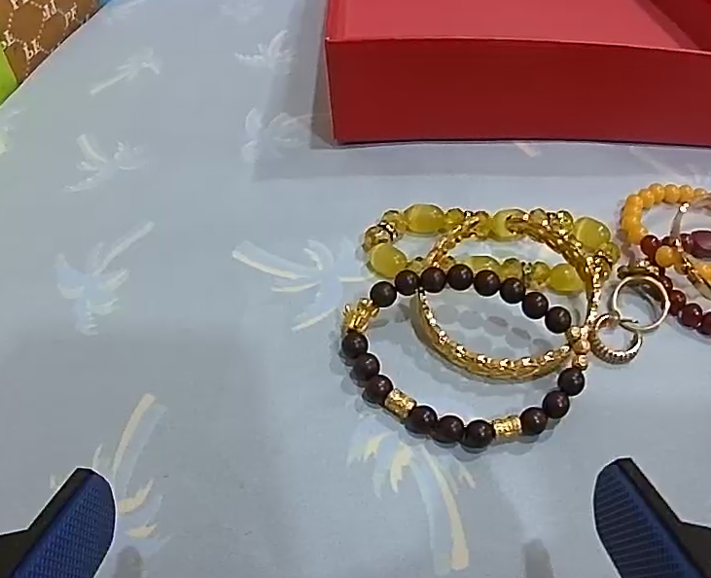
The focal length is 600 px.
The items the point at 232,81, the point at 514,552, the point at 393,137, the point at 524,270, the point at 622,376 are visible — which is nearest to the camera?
the point at 514,552

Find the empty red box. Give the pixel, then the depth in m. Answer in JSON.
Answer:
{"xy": [551, 53], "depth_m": 0.216}

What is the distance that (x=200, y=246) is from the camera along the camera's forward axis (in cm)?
21.7

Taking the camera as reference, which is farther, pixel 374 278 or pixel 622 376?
pixel 374 278

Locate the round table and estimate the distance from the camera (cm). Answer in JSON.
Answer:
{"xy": [175, 265], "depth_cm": 21.2}

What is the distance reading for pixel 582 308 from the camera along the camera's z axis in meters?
0.19

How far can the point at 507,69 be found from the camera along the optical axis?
0.22 metres

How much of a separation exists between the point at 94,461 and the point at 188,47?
27.0 centimetres

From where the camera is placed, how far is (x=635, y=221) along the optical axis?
206 mm

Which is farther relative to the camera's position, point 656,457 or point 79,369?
point 79,369

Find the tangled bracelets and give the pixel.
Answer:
(477, 322)

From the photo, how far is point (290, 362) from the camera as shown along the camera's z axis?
0.18 m

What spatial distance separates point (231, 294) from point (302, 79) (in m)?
0.15

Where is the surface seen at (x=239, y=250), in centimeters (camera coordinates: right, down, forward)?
(-4.2, -1.4, 21.6)

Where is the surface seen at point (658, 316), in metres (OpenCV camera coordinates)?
(0.104, 0.009, 0.186)

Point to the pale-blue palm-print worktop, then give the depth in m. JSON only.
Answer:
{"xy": [175, 362], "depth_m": 0.183}

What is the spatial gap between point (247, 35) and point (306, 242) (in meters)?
0.20

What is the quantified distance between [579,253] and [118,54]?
0.30 metres

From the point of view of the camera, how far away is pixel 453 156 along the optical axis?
247 mm

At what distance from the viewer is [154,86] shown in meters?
0.31

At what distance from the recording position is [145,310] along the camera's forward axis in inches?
7.76
